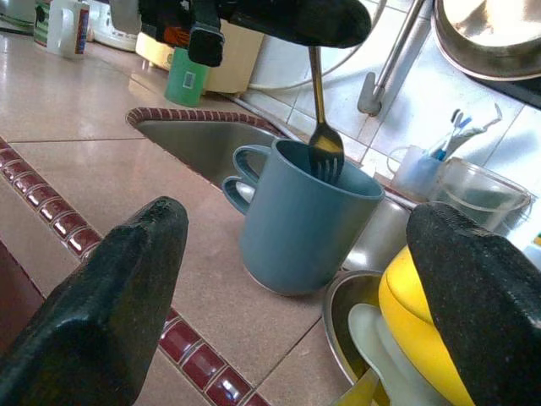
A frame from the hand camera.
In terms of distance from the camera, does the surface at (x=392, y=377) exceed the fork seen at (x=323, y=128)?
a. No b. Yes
a

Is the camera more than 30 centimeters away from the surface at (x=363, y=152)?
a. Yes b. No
a

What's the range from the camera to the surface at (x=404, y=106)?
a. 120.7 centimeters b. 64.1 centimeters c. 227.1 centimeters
b

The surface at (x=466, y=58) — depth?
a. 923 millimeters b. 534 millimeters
b

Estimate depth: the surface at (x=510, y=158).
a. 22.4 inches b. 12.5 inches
a

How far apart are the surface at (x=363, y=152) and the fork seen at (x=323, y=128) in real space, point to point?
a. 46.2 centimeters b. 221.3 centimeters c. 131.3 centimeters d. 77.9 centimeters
a

